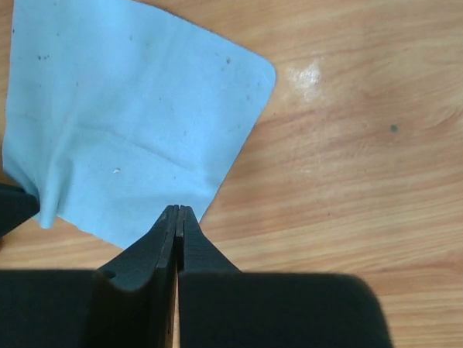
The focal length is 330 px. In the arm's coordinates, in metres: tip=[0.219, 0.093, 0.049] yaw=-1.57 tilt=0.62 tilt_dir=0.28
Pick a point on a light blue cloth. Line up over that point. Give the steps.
Light blue cloth: pixel (137, 98)
Where the gripper would land: (195, 189)
Error right in the image ≈ -0.031 m
Error up in the image ≈ 0.049 m
Image right, in the arm's axes = (cos(yaw), sin(yaw)) = (cos(-1.57), sin(-1.57)) = (0.001, -1.000)
Image up, in the arm's axes = (-sin(yaw), cos(yaw)) = (1.000, 0.001)
Move = error right × image right + error up × image up = -0.031 × (0.001, -1.000) + 0.049 × (1.000, 0.001) = (0.049, 0.031) m
Target = tip + move = (0.219, 0.093) + (0.049, 0.031) = (0.268, 0.124) m
Length of the move = √(0.049² + 0.031²) = 0.058 m
Lined up before the move (within 0.02 m)? 0.058 ≥ 0.02, so no
